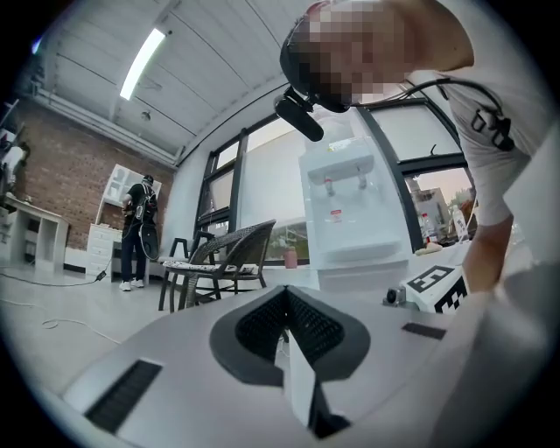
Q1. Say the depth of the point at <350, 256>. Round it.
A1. 33 centimetres from the camera.

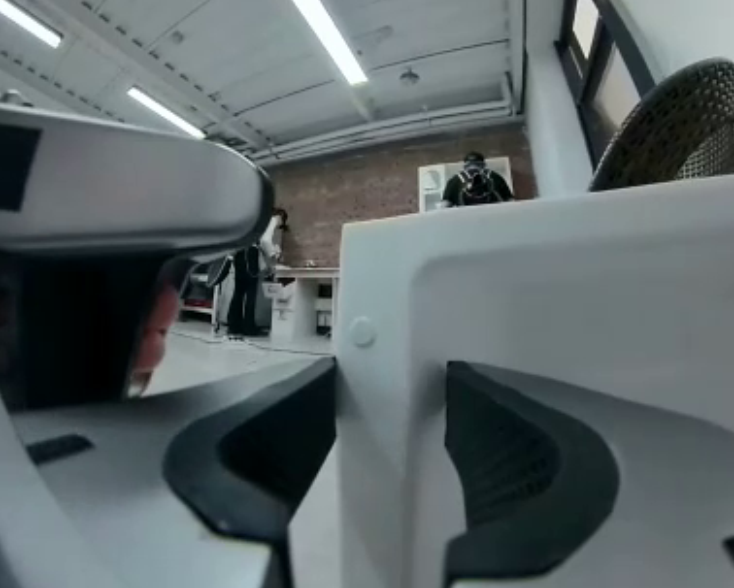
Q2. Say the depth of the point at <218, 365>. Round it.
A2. 155 centimetres from the camera.

